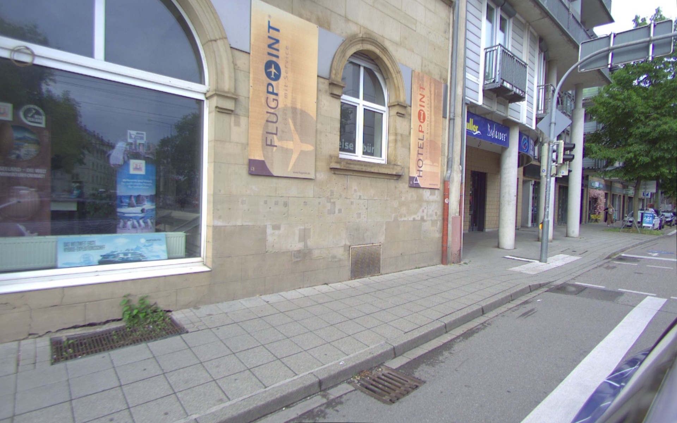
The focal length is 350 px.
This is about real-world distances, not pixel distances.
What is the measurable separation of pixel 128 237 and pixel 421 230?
205 inches

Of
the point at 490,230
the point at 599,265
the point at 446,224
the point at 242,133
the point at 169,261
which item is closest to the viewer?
the point at 169,261

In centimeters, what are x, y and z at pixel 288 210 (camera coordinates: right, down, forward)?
(-65, 4, 504)

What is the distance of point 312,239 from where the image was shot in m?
5.32

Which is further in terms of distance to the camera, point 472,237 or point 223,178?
point 472,237

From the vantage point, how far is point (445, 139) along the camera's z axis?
25.1 feet

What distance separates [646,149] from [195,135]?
86.4 feet

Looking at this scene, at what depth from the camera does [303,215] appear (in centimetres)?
520

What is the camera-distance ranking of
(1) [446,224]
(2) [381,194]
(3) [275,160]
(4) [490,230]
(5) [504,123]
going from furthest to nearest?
1. (4) [490,230]
2. (5) [504,123]
3. (1) [446,224]
4. (2) [381,194]
5. (3) [275,160]

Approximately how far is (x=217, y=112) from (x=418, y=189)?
4.27m

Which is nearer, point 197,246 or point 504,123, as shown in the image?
point 197,246

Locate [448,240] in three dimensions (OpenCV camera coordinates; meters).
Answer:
(2.53, 0.69, 7.73)

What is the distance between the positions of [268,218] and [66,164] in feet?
7.48

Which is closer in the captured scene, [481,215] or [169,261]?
[169,261]

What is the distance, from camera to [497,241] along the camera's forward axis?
42.8 feet

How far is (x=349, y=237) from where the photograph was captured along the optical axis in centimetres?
584

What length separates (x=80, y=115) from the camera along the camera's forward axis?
9.42 metres

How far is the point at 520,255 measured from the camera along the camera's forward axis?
9.96 m

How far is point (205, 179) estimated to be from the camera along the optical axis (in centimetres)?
447

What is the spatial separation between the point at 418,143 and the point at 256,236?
12.7 ft

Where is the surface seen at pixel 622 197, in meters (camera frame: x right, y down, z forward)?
(34.03, -1.13, 41.33)

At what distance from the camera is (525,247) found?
1145 cm

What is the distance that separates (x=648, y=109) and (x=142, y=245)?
93.4ft
